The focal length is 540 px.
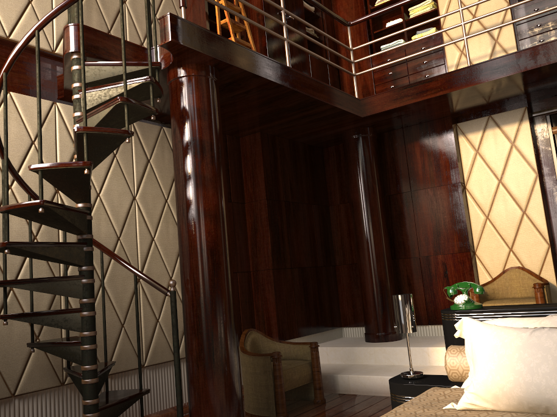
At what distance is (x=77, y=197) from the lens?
278 centimetres

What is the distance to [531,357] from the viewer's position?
175cm

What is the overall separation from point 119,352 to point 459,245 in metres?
2.94

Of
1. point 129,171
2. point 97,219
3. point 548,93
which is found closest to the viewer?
point 97,219

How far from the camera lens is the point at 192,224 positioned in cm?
308

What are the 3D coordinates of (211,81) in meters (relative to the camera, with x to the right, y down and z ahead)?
(-0.41, -0.77, 3.25)

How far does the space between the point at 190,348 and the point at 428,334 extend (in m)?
2.63

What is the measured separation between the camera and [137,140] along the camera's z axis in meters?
3.94

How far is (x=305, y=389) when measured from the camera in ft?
13.1

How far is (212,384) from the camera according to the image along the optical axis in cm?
296

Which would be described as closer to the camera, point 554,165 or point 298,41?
point 554,165

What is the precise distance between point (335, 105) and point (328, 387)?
219cm

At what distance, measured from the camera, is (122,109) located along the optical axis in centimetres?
270

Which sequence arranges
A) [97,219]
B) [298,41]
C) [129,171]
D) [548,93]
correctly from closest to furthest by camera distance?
[97,219], [129,171], [548,93], [298,41]

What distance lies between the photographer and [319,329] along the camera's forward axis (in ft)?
16.6

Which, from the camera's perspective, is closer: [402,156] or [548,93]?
[548,93]

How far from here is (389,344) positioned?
178 inches

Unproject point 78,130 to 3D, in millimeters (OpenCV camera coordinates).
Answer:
(-929, -363, 2479)

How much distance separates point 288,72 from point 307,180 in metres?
1.64

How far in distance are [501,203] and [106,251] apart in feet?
10.7

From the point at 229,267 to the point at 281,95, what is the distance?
142 cm

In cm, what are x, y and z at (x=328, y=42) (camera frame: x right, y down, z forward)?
(52, -173, 561)

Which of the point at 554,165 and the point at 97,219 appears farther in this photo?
the point at 554,165
